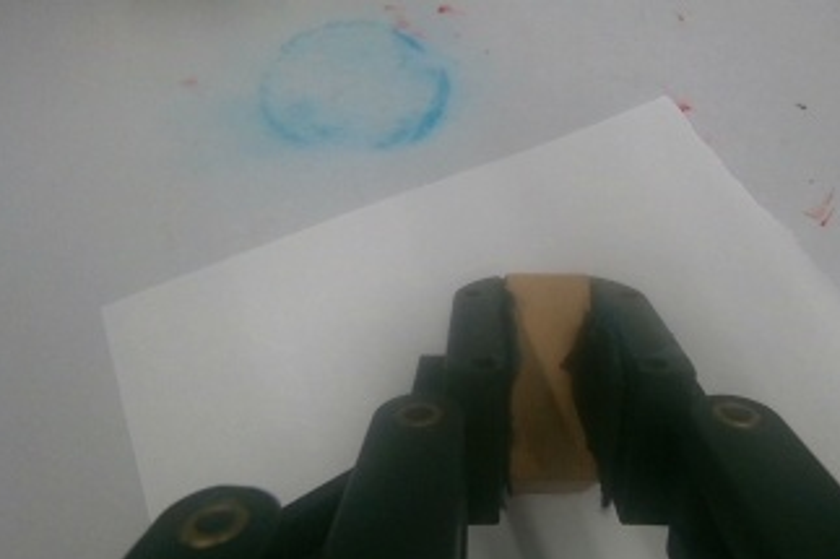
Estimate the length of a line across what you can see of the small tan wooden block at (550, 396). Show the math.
True span ≈ 3.6 cm
Endpoints: (547, 273), (553, 491)
Span in pixels = sqrt((553 - 547)^2 + (491 - 273)^2) = 218 px
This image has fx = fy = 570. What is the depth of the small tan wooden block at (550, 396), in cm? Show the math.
Depth = focal length * true span / span in pixels = 570 * 3.6 / 218 = 9.4 cm
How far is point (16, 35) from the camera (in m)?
0.15
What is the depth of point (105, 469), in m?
0.11
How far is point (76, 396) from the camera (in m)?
0.11
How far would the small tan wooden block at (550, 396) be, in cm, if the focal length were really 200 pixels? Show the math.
Depth = focal length * true span / span in pixels = 200 * 3.6 / 218 = 3.3 cm
